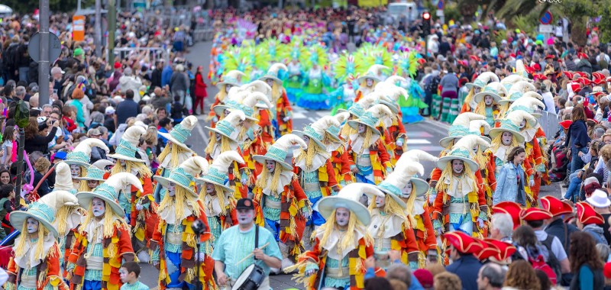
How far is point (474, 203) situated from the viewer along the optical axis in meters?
13.4

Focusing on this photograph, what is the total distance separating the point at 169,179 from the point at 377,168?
15.4ft

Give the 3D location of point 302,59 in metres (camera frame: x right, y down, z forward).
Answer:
(-0.07, -2.31, 30.77)

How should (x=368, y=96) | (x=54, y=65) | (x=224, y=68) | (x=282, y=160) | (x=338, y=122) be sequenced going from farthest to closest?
(x=224, y=68) → (x=54, y=65) → (x=368, y=96) → (x=338, y=122) → (x=282, y=160)

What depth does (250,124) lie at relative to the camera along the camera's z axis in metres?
17.2

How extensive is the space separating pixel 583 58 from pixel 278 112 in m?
7.60

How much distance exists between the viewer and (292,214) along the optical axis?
13.8 m

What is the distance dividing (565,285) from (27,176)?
26.5 ft

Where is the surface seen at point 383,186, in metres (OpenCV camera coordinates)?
(0.78, 0.41, 11.28)

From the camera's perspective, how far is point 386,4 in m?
78.0

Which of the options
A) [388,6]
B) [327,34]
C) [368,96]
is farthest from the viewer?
[388,6]

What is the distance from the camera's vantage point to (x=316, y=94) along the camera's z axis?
31.0 meters

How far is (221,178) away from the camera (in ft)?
42.2

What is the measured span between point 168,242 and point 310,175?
293 centimetres

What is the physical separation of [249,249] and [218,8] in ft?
228

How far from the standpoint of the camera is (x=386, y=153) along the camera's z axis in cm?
1641

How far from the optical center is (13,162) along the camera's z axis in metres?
15.7

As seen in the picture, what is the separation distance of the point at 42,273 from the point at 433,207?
4722 mm

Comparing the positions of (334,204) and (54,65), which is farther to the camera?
(54,65)

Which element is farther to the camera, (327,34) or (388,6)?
(388,6)

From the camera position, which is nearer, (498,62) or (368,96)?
(368,96)

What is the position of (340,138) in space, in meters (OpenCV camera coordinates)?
(0.51, -0.10, 16.67)

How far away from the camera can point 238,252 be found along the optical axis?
33.8ft
